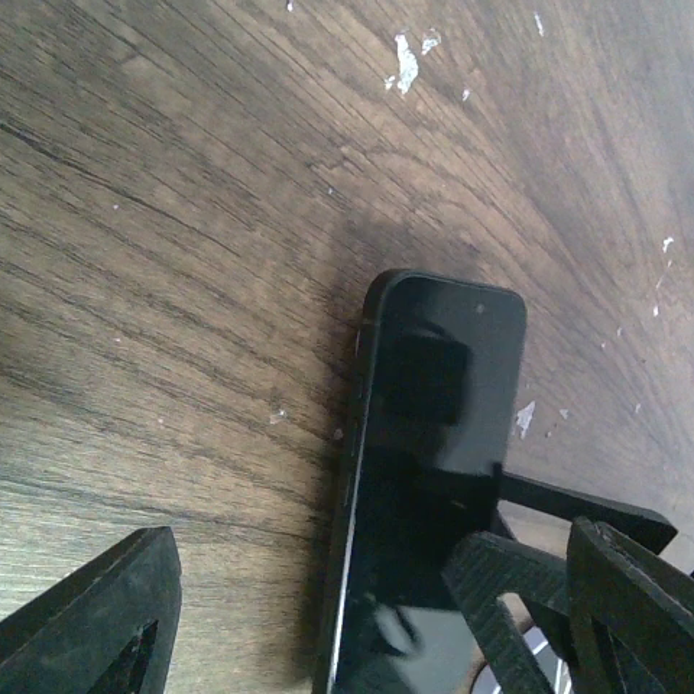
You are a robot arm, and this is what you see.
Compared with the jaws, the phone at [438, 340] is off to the right.
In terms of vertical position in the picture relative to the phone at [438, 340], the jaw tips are further down.
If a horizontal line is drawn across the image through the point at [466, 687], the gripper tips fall above it.
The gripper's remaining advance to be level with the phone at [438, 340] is 8.5 cm.
